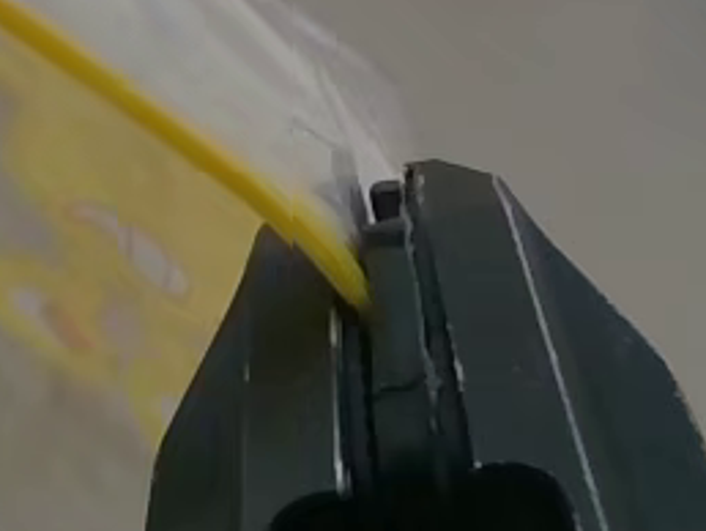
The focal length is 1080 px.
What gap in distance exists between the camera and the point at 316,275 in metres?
0.077

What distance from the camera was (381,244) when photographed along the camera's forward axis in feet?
0.263

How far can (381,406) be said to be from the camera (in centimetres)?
7.0

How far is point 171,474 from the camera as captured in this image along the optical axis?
6.7 centimetres

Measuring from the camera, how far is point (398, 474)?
6.8 cm

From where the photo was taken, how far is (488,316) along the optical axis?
0.071 m

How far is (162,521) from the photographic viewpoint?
65mm

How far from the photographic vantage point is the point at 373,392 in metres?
0.071
